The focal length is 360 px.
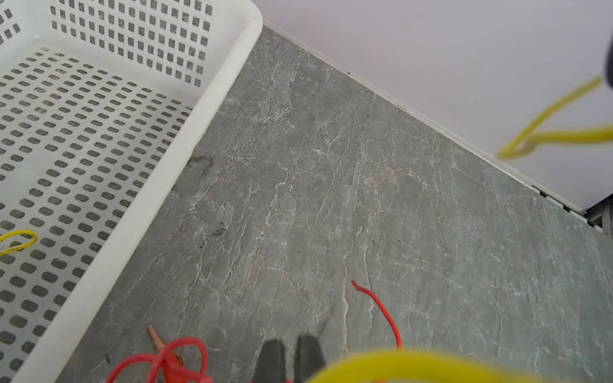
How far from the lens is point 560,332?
1.121 ft

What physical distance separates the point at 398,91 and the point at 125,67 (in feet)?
1.160

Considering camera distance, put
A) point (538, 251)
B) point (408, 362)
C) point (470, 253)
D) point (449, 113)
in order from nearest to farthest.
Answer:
point (408, 362) → point (470, 253) → point (538, 251) → point (449, 113)

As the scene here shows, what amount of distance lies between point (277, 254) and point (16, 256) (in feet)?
0.611

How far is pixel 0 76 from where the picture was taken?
30.5 centimetres

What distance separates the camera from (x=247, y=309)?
0.274 meters

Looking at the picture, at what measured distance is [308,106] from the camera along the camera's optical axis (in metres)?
0.403

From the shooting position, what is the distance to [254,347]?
0.263m

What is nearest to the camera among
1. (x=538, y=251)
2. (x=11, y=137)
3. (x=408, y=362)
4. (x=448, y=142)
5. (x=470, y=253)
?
(x=408, y=362)

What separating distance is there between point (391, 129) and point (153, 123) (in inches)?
10.20

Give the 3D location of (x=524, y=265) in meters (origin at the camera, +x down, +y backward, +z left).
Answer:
(0.064, -0.371, -0.207)

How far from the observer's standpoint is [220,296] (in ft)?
0.897

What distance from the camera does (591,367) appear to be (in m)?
0.333

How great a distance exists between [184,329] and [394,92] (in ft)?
1.314

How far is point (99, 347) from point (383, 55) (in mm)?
439

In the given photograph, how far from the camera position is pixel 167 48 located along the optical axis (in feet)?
1.079

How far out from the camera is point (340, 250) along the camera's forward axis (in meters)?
0.321

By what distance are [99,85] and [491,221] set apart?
0.412 m

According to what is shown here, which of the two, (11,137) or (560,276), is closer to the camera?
(11,137)

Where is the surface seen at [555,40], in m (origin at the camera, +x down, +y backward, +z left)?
(-0.152, -0.392, -0.264)

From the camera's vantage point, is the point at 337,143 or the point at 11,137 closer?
the point at 11,137

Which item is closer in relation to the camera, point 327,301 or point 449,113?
point 327,301

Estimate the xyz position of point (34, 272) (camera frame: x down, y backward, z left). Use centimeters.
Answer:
(5.1, -23.8, 18.5)
